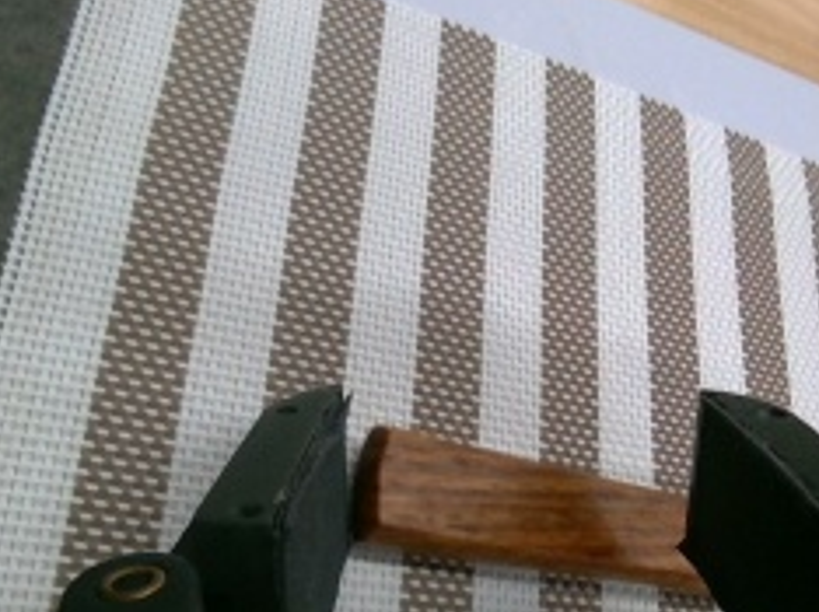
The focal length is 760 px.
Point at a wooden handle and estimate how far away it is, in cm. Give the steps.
Pixel: (509, 512)
Edges: (525, 563), (545, 464)
Size in the image = sqrt((545 - 525)**2 + (563 - 464)**2) = 101 px
Real size ~ 1.5 cm
Distance from the camera = focal length * real size / size in the image = 760 * 1.5 / 101 = 11.3 cm
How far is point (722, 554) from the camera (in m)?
0.09
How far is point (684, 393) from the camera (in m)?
0.14
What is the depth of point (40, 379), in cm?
9.9
